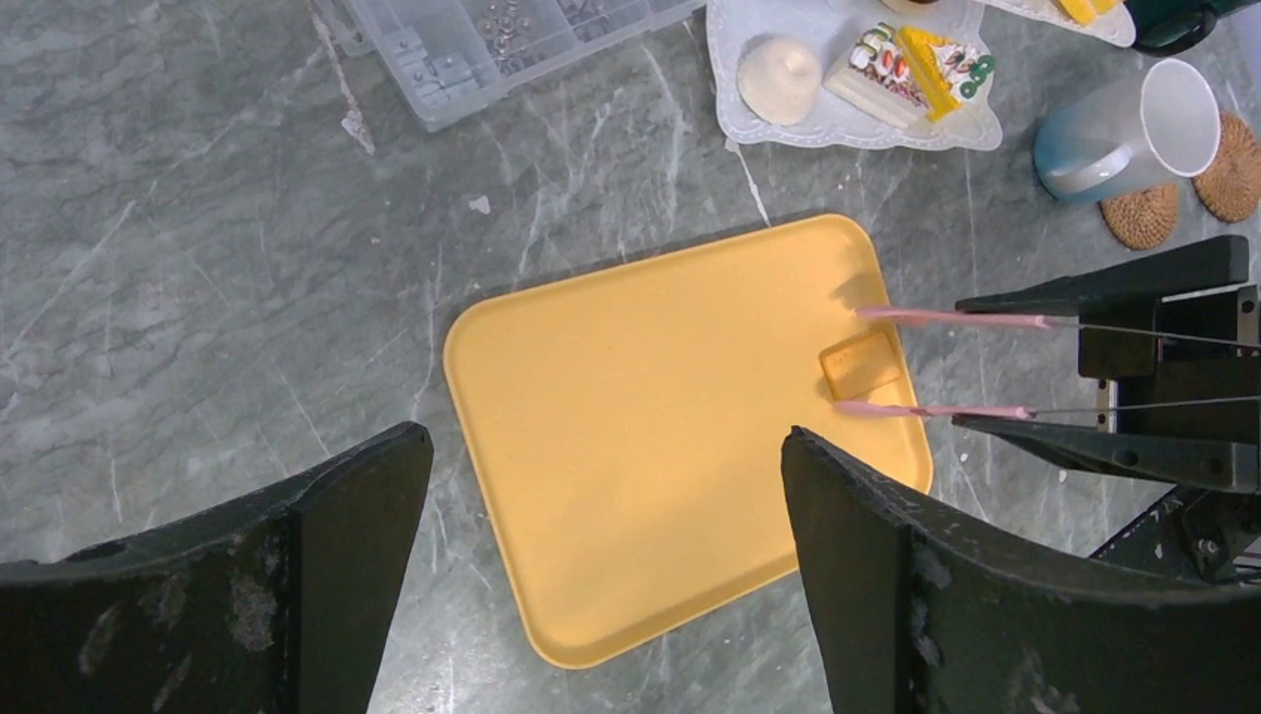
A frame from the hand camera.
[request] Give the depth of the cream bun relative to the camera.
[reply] 41.8 centimeters.
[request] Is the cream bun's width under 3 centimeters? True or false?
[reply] False.
